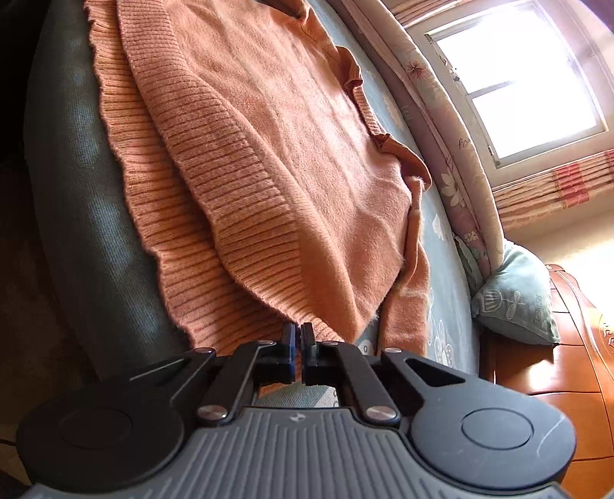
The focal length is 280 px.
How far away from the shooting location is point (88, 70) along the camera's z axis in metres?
0.121

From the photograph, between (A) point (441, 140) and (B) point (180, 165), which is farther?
(A) point (441, 140)

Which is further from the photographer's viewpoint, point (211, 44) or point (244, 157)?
point (211, 44)

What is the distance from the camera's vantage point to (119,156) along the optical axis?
0.134 m

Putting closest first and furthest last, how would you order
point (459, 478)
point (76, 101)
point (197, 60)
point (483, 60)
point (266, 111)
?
point (459, 478), point (76, 101), point (197, 60), point (266, 111), point (483, 60)

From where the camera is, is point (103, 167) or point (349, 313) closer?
point (103, 167)

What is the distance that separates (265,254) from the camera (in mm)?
179

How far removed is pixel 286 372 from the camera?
3.61 inches

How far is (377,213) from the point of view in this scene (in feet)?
1.058

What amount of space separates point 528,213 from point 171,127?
2.625 meters

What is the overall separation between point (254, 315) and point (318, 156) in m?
0.195

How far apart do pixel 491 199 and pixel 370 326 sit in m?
0.956

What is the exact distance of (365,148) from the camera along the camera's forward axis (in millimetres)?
426

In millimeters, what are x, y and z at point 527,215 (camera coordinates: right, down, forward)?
(1933, -409, 1800)

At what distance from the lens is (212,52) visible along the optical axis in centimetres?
20.8

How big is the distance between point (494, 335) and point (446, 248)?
49.8 cm

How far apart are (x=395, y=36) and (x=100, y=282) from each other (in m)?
1.216

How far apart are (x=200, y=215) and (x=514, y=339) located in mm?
1085

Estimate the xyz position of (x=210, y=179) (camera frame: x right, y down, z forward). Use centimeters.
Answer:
(-5.2, -5.0, 16.0)

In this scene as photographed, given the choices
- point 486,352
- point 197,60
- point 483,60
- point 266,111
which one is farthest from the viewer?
point 483,60

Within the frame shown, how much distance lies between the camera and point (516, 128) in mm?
1801

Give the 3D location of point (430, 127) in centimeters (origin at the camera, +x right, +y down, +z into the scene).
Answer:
(49.8, -50.8, 89.5)

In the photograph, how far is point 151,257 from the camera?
0.141 m
